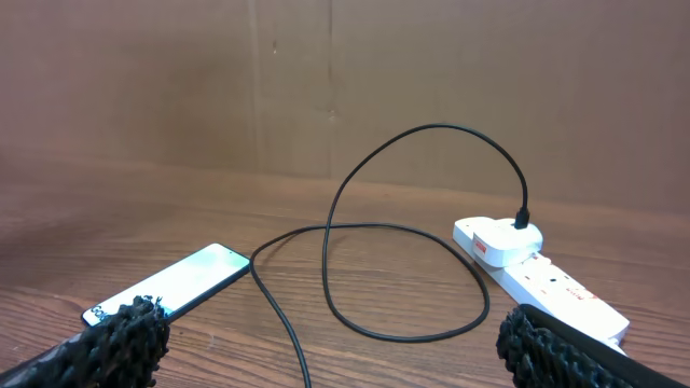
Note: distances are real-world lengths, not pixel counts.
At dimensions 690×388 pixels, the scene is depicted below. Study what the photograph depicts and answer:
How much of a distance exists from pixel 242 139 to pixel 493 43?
0.462m

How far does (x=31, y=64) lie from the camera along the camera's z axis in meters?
0.715

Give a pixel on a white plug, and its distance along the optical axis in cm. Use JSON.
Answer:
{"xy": [496, 239], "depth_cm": 37.2}

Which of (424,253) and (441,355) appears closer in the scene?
(441,355)

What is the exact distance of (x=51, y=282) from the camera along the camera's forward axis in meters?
0.388

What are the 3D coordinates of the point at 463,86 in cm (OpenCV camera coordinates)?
(19.2, -16.7, 55.1)

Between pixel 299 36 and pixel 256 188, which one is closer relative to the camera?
pixel 299 36

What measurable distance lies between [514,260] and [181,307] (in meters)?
0.347

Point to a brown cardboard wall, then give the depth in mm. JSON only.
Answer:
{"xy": [322, 74], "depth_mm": 593}

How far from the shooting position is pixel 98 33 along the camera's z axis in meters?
0.656

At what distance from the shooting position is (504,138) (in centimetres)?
56.6

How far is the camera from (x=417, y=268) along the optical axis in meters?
0.413

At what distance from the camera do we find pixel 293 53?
1.936 feet

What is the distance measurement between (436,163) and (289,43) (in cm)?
32.1

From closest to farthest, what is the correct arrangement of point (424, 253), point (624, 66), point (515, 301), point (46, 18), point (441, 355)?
point (441, 355) < point (515, 301) < point (424, 253) < point (624, 66) < point (46, 18)

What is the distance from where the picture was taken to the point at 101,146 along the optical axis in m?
0.755

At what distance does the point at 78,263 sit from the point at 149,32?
435 mm

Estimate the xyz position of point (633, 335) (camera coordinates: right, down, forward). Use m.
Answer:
(0.271, 0.133, 0.322)

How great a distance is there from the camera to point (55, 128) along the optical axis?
766mm
